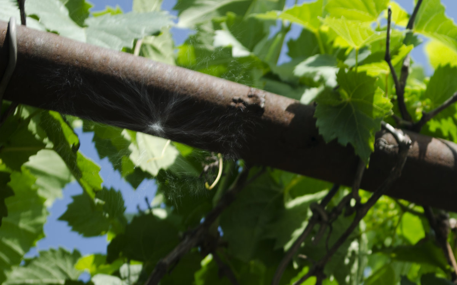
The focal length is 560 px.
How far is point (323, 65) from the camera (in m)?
0.542
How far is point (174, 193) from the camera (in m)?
0.457
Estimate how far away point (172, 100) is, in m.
0.397
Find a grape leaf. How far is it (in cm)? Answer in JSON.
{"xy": [352, 112], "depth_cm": 46.0}
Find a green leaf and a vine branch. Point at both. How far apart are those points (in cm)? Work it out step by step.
Green leaf: at (251, 216), depth ≈ 58.4 cm
Vine branch: at (393, 73), depth ≈ 47.5 cm
Offset across the image ≈ 18.0 cm
Depth offset = 58.4 - 47.5 = 10.9 cm
Straight-line distance = √(offset across the image² + depth offset²) = √(18.0² + 10.9²) = 21.0 cm
